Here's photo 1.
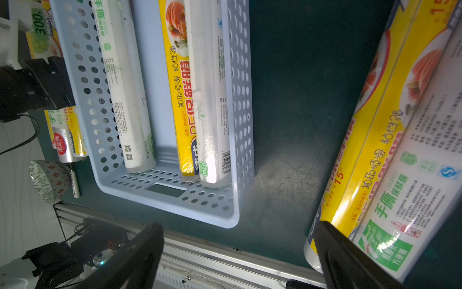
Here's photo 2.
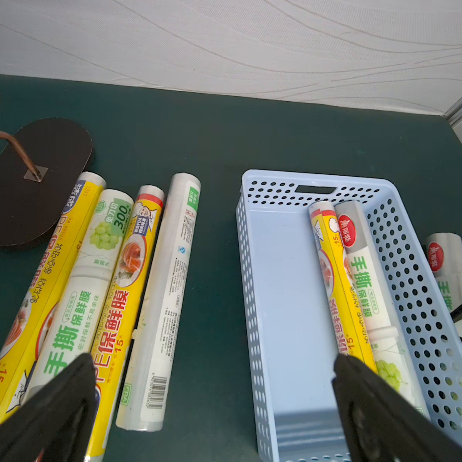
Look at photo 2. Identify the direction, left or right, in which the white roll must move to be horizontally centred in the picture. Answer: right
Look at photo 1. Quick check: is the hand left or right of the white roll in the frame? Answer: right
